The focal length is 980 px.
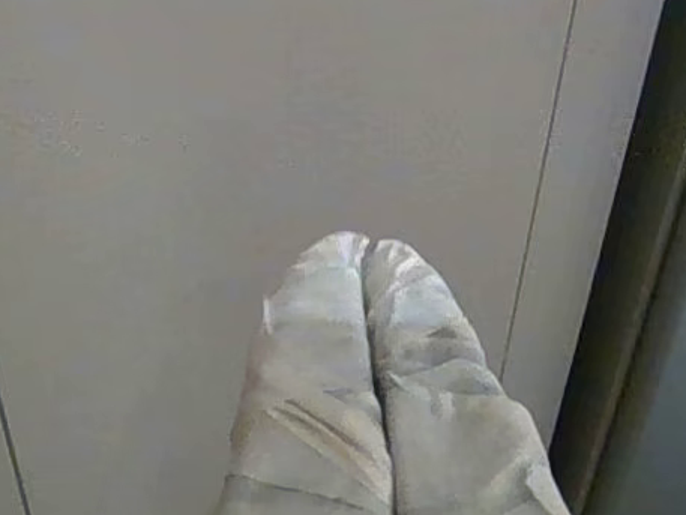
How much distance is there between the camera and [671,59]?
72.6 centimetres

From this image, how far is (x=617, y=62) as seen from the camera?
2.329 feet

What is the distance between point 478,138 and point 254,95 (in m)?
0.173

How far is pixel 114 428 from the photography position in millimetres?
842

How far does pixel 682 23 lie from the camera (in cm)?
71.1

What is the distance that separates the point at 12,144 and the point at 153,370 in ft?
0.754

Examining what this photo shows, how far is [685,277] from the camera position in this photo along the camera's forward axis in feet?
2.557

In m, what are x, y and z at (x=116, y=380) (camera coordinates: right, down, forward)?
(-0.191, 0.104, 0.805)

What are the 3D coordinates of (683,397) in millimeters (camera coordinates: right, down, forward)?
(295, 123, 862)

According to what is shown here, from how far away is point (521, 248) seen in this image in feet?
2.619

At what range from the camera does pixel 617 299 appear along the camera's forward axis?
2.706 feet

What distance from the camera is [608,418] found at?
0.880 m

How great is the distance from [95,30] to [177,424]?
0.367m

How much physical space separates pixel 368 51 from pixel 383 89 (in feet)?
0.103

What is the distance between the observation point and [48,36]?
627 millimetres

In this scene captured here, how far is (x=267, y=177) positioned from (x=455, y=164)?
0.141 meters

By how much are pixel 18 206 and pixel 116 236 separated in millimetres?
73

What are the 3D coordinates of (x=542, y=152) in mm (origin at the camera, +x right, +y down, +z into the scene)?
(147, -77, 747)
